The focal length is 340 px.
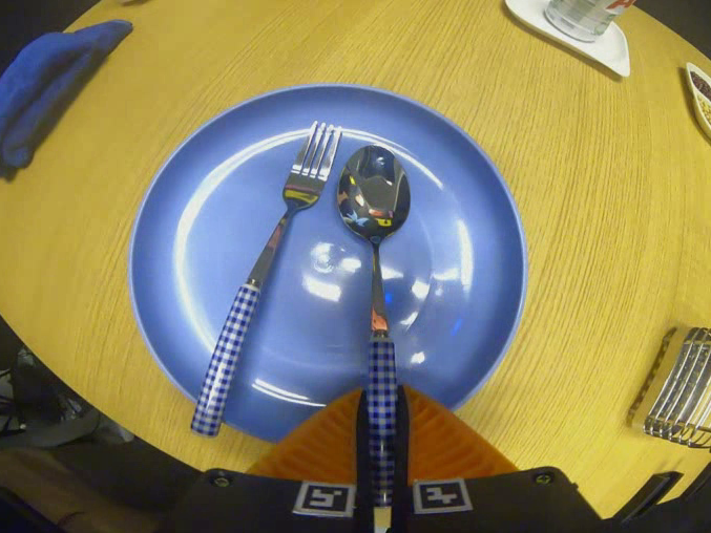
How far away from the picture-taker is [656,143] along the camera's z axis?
0.19 metres

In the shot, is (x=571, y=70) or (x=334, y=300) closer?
(x=334, y=300)

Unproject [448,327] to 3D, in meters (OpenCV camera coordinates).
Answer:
(0.048, 0.037, 0.170)

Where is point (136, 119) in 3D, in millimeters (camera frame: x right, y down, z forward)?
(-170, -125, 199)

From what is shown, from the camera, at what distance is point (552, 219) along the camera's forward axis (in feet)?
0.62

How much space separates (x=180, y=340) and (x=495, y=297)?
16.5 cm

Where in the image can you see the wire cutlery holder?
(710, 386)

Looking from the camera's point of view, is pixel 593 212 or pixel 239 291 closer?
pixel 239 291

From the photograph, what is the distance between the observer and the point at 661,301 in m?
0.18

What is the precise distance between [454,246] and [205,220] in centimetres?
13.7

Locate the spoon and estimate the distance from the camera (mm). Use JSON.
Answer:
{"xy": [375, 212], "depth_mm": 164}

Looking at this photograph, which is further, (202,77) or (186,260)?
(202,77)

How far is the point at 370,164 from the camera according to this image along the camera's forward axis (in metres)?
0.17

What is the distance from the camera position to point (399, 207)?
0.547 feet

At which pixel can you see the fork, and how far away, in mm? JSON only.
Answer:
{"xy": [232, 348], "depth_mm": 147}

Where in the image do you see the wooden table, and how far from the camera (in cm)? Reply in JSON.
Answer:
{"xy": [566, 182], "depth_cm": 19.1}

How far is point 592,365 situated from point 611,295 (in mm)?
56

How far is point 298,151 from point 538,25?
26.2cm

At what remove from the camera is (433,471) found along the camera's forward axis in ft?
0.26

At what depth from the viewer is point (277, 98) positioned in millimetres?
164

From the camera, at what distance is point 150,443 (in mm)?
174

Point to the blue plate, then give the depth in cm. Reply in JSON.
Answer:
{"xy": [209, 182], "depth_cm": 17.6}
